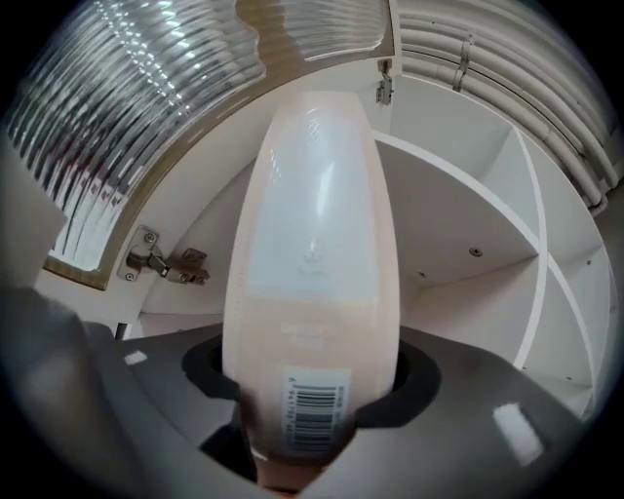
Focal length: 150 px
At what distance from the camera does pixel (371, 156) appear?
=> About 0.074 meters
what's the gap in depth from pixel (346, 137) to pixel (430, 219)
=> About 0.046 meters
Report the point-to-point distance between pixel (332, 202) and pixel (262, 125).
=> About 0.122 meters
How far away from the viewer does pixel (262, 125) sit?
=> About 0.113 meters
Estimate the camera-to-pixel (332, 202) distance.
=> About 0.065 meters
